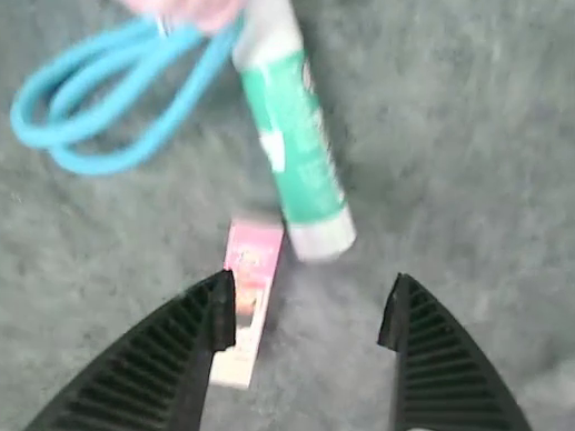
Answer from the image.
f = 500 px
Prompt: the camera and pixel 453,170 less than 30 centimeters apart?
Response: Yes.

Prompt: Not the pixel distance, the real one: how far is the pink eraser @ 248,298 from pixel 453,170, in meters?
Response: It comes to 0.082 meters.

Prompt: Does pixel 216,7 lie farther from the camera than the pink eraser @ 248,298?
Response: No.

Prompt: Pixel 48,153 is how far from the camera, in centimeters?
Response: It's 16.3 centimeters away.

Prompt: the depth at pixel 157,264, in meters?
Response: It's about 0.177 meters away.

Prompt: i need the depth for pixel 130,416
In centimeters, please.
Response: Close to 8.4 centimeters.

